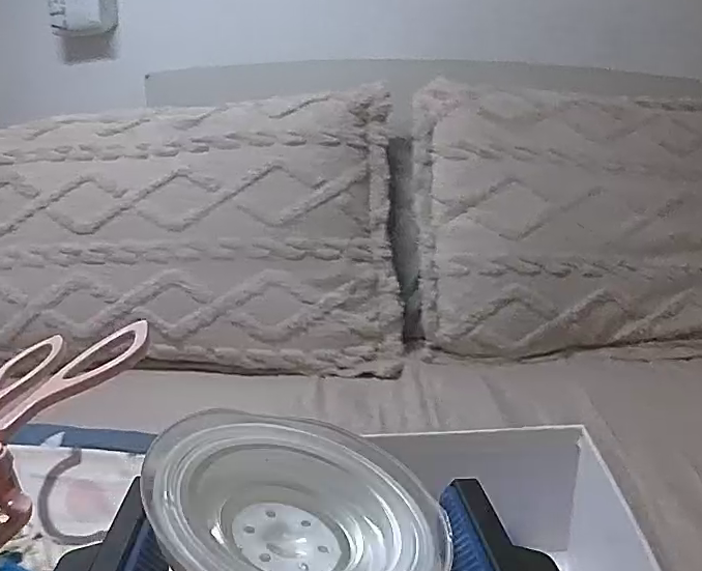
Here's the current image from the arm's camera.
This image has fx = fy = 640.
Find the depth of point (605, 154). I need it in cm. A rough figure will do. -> 84
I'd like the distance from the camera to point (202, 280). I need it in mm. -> 836
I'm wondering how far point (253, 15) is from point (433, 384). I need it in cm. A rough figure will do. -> 83
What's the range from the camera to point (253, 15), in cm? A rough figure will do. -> 119
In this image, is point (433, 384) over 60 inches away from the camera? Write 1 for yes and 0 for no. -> 0
